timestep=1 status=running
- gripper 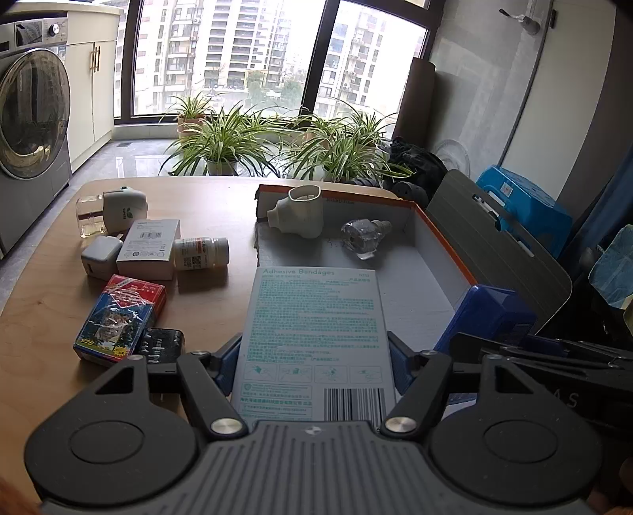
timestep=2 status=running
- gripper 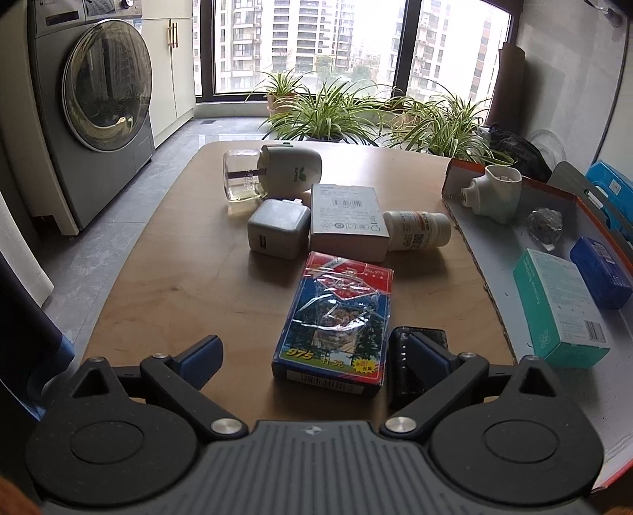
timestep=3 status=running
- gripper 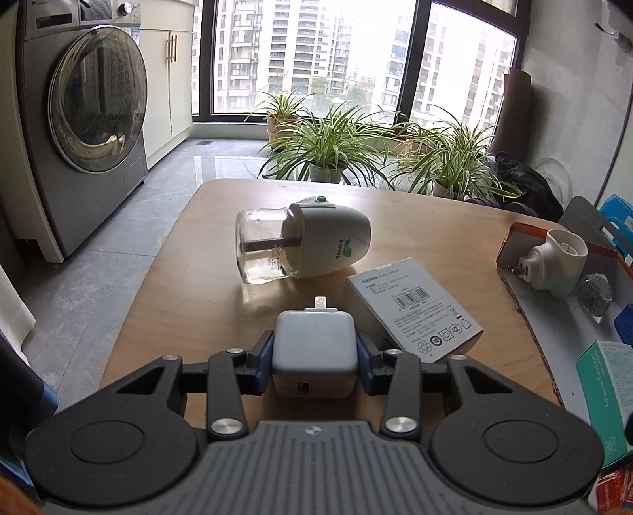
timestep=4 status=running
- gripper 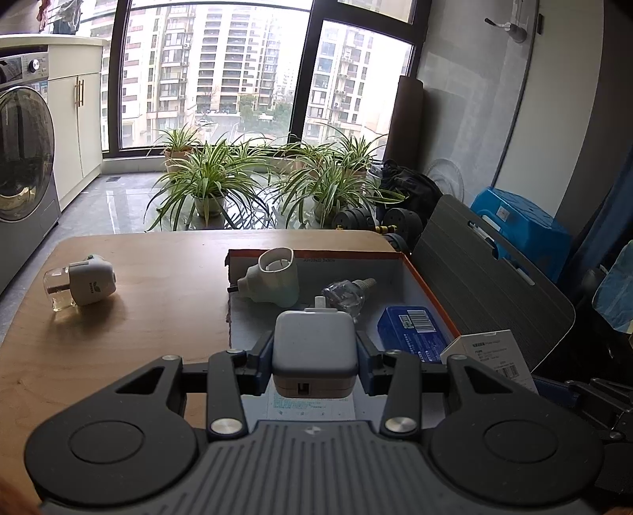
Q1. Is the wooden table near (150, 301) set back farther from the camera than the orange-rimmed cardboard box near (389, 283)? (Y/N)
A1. N

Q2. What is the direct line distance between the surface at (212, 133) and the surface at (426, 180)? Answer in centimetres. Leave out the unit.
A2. 129.3

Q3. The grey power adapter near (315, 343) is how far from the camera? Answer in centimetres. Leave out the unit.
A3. 13.0

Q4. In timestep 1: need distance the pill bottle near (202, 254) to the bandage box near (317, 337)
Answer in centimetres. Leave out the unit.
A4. 18.7

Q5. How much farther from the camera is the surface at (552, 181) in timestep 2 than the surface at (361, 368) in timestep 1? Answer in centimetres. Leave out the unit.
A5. 56.7

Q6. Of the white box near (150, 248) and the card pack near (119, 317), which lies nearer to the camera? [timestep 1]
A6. card pack

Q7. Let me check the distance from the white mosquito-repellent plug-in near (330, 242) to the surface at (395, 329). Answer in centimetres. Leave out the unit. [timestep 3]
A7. 7.0

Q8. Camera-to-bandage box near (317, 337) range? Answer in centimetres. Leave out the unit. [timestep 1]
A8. 12.9

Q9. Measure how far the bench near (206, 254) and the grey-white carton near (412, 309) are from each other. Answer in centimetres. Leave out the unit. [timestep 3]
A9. 15.8

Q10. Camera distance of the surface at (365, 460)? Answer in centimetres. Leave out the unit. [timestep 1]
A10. 4.9

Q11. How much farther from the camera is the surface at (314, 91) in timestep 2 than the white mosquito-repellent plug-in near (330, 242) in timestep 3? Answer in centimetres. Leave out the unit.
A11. 134.5

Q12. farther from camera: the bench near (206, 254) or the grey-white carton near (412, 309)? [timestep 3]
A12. bench

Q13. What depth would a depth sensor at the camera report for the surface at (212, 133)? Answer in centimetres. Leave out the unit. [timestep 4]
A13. 162.5

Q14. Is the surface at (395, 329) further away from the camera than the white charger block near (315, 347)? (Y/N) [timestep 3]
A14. Y

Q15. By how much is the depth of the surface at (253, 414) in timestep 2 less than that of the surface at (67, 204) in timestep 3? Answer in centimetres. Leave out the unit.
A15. 47.2

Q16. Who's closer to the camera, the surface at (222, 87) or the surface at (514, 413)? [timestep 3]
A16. surface at (514, 413)

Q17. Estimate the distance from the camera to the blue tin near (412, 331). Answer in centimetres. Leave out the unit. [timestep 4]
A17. 28.9

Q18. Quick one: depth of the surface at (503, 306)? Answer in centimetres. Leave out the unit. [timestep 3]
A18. 21.0

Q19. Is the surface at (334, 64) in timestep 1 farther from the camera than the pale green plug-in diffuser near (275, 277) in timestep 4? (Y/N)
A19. Y

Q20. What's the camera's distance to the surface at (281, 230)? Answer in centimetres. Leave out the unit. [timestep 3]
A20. 18.4

